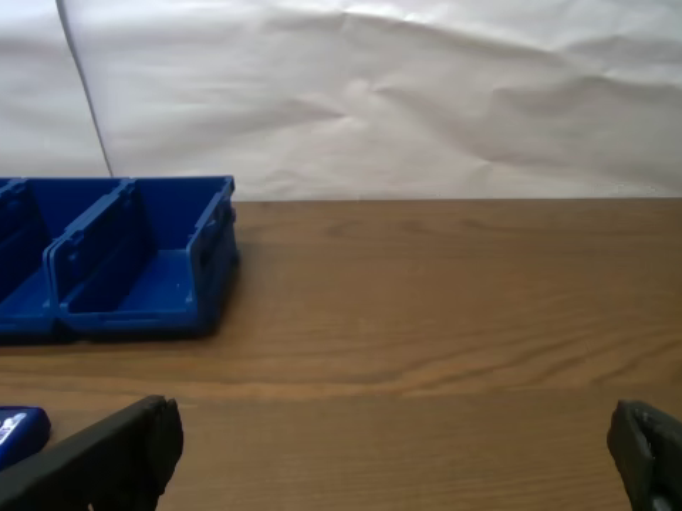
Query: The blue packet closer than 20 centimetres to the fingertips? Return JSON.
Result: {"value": false}
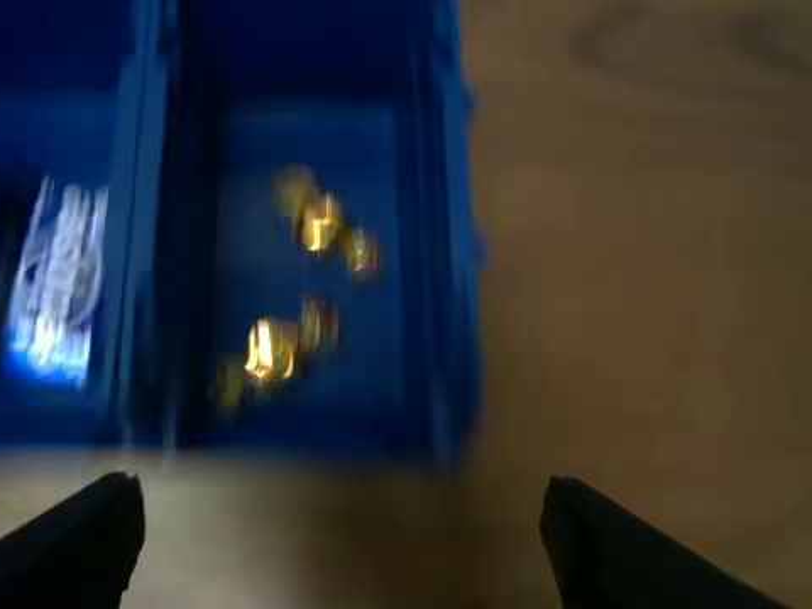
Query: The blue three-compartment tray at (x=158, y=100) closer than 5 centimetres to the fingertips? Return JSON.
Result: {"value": false}
